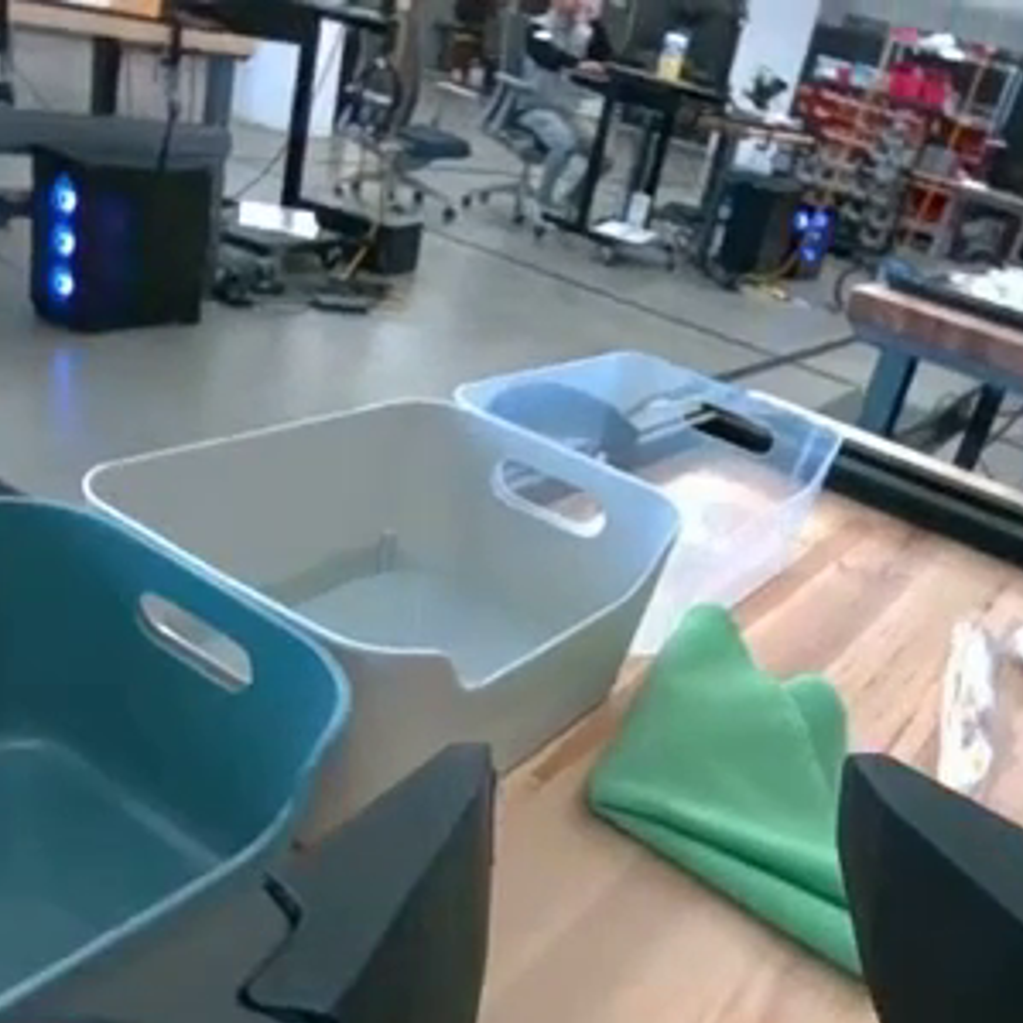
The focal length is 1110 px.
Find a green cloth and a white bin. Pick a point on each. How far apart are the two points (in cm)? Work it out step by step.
Green cloth: pixel (716, 774), depth ≈ 40.1 cm
White bin: pixel (716, 443), depth ≈ 68.7 cm
Offset across the image ≈ 17.1 cm
Depth offset = 68.7 - 40.1 = 28.6 cm
Straight-line distance = √(offset across the image² + depth offset²) = √(17.1² + 28.6²) = 33.3 cm
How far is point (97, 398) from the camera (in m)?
2.946
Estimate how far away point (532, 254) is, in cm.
576.5
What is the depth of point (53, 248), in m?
3.290
